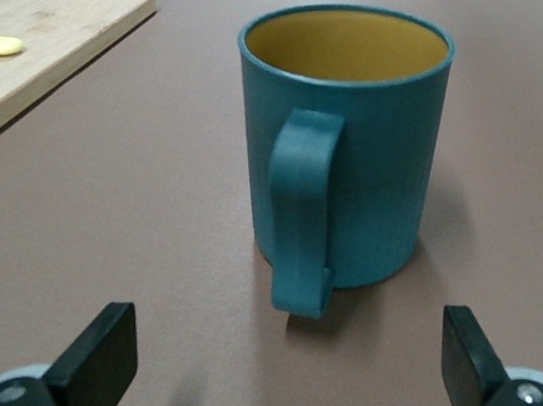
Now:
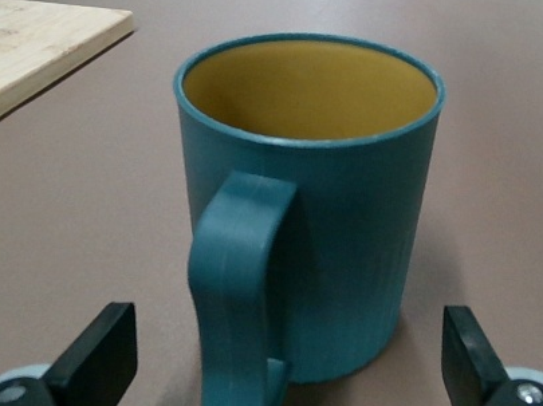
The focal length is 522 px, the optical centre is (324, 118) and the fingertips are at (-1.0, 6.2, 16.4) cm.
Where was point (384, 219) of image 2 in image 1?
[408, 148]
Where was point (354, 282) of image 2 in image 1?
[385, 200]
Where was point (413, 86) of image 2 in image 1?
[427, 43]
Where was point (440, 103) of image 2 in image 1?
[452, 55]
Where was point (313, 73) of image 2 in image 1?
[342, 36]
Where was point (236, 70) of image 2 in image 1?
[281, 34]
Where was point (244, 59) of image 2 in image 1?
[288, 25]
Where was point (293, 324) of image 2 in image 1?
[337, 236]
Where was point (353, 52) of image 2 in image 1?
[375, 18]
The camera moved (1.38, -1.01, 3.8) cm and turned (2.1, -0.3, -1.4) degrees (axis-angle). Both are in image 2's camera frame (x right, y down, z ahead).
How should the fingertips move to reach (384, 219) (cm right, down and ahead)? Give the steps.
Match in image 1: (408, 148)
Lens distortion: small
Corrected for the turn = (408, 148) rotated by (-2.1, 0.3, 1.4) degrees = (410, 169)
Shift in y = 169 - 219 = -50 px
Pixels from centre = 169 - 118 = 51 px
Depth = (focal length × move down - pixels from centre × move ahead) / shift = (522 × (-1.01) - 51 × 3.8) / (-50) = (-527.22 - 193.8) / (-50) = -721.02 / (-50) = 14.4 cm
Right of the camera = (x - centre x) × depth / focal length = (384 - 324) × 14.4 / 522 = 1.7 cm
Down from the camera = (y - centre y) × depth / focal length = (219 - 118) × 14.4 / 522 = 2.8 cm
Offset = (right, down, depth) - fingertips = (1.7, 2.8, 14.4) - (-1.0, 6.2, 16.4) = (2.7, -3.4, -2.0) cm
Between the fingers? no
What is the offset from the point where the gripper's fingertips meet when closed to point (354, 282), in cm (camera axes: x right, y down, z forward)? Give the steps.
Match in image 1: (385, 200)
Lens distortion: small
Corrected for the turn = (385, 200) rotated by (-2.1, 0.3, 1.4) degrees = (386, 221)
Shift in y = 221 - 282 = -61 px
Pixels from centre = 221 - 118 = 103 px
Depth = (focal length × move down - pixels from centre × move ahead) / shift = (522 × (-1.01) - 103 × 3.8) / (-61) = (-527.22 - 391.4) / (-61) = -918.62 / (-61) = 15.1 cm
Right of the camera = (x - centre x) × depth / focal length = (354 - 324) × 15.1 / 522 = 0.9 cm
Down from the camera = (y - centre y) × depth / focal length = (282 - 118) × 15.1 / 522 = 4.7 cm
Offset = (right, down, depth) - fingertips = (0.9, 4.7, 15.1) - (-1.0, 6.2, 16.4) = (1.9, -1.5, -1.3) cm
Between the fingers? maybe
